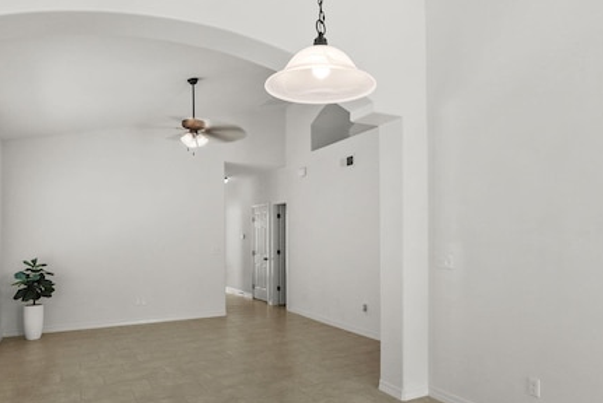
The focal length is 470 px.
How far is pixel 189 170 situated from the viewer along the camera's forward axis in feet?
27.3

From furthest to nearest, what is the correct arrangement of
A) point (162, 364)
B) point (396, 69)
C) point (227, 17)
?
point (162, 364) > point (396, 69) > point (227, 17)

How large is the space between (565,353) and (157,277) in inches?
258

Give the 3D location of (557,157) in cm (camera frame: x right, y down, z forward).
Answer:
(164, -28, 298)

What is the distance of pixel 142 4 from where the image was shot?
3163 millimetres

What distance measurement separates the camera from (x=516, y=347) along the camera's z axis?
3162mm

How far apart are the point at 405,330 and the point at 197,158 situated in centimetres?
561

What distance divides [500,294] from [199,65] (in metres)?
4.01

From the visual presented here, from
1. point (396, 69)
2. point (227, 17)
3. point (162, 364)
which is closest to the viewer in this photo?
point (227, 17)

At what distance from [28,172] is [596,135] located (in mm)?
7418

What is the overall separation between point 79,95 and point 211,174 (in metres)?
3.05

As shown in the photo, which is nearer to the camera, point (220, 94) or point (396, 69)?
point (396, 69)

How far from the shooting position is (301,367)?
4892 mm

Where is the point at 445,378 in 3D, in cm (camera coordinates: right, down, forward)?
(120, 148, 376)

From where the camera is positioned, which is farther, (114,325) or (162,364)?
(114,325)

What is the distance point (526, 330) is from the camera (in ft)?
10.2

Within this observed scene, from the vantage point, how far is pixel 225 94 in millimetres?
7052

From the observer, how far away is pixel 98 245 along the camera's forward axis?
7.58m

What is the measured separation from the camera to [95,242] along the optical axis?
7557 millimetres

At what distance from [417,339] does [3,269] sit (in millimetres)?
6206

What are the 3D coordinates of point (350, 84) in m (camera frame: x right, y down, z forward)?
(0.24, -0.56, 2.27)

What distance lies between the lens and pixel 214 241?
8361mm

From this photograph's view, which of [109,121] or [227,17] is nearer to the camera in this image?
[227,17]
